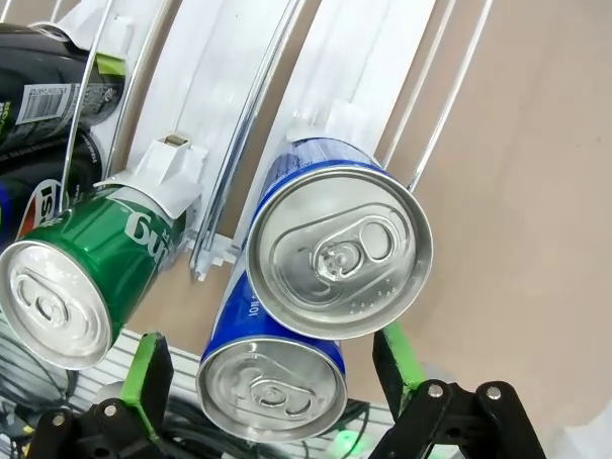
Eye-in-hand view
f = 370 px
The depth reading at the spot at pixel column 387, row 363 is 11.7 cm.
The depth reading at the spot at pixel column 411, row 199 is 9.3 cm.
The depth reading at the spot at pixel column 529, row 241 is 25.5 cm.
